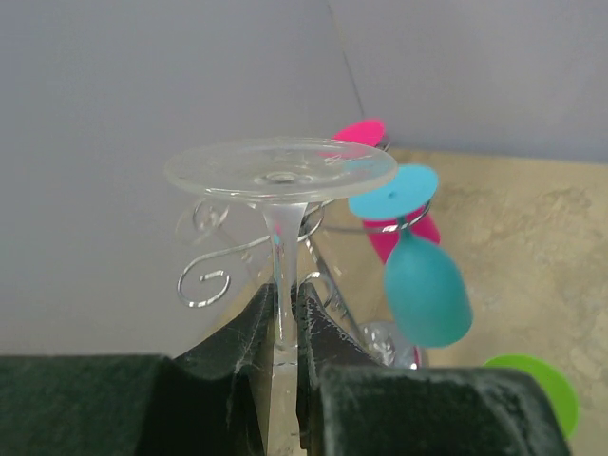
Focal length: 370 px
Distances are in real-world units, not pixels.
> Could you work out the distance between point (399, 159) and point (448, 290)? Use a full sentence.
distance from point (399, 159) to point (448, 290) is roughly 24.3in
> How far is point (342, 187) from point (332, 88)? Use a full sentence.
The distance separating point (342, 187) and point (332, 88) is roughly 33.4in.
> How far is point (420, 313) from me, looking through this camera? Use a full sentence.
In this image, the depth of point (420, 313) is roughly 13.5in.
> what depth is point (399, 159) at
Use a full sentence.
Judging by eye, point (399, 159) is 35.6in from the camera.
> Can you tell me which is farther away, point (448, 290) or point (342, 187)? Use a full sentence.
Of the two, point (448, 290) and point (342, 187), the farther is point (448, 290).
> Distance of point (332, 88) from the lens? Use a full sentence.
Looking through the camera, point (332, 88) is about 35.0in away.
